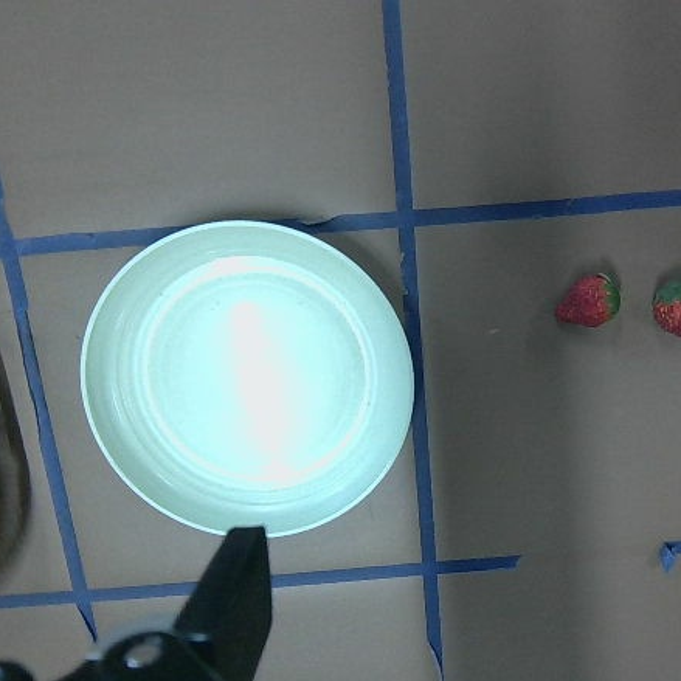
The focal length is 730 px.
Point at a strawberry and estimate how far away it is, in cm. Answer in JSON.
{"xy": [591, 303], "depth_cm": 42.7}
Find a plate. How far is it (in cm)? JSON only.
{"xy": [245, 368], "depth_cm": 45.0}
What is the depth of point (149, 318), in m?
0.43
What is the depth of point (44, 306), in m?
0.44
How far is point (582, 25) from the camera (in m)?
0.41
